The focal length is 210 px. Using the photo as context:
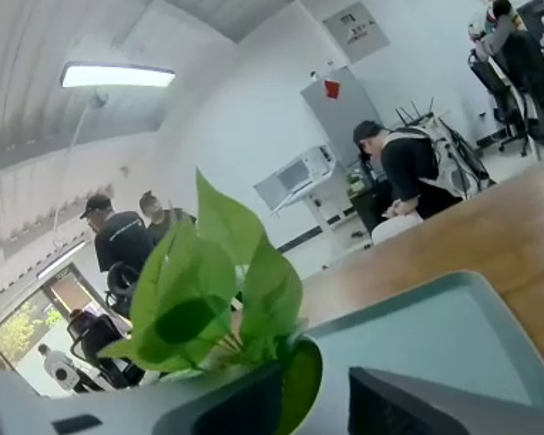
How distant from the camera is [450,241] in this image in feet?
0.780

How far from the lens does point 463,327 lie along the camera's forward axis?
5.19 inches

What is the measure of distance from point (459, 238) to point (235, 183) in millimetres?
3059

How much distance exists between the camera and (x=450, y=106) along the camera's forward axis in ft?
5.820

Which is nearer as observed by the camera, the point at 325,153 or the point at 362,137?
the point at 362,137

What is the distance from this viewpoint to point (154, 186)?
142.92 inches

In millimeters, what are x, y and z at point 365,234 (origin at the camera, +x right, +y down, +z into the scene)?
(926, 155, 2003)

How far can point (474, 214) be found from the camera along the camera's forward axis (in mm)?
243

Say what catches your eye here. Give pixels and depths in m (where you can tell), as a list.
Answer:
- pale green rectangular tray (490,334): 0.106 m
- green-leaved potted flower (205,291)

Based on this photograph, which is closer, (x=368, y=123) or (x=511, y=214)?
(x=511, y=214)

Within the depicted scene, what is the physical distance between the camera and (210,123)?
9.732 ft

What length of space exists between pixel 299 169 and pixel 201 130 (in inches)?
73.39

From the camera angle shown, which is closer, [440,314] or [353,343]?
[440,314]

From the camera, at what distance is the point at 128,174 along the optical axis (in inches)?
147.25

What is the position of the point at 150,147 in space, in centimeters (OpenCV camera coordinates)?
(-199.5, -116.2, 341.3)

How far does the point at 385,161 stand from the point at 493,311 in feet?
3.431

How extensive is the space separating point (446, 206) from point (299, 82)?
87.55 inches

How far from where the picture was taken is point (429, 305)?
180 millimetres
